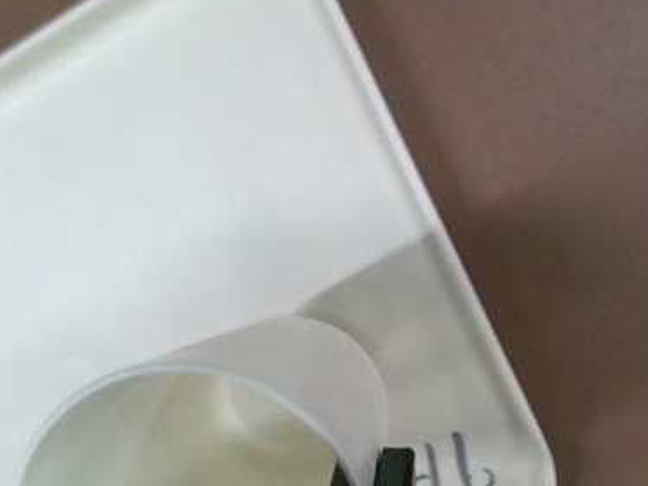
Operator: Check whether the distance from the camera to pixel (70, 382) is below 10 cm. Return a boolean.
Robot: false
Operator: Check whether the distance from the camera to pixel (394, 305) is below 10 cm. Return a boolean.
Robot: false
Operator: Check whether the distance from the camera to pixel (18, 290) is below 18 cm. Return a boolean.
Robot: false
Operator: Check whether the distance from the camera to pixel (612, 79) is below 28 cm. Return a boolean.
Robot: true
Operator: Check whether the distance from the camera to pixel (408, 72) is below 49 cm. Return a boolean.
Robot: true
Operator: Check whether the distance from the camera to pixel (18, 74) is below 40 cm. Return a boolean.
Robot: true
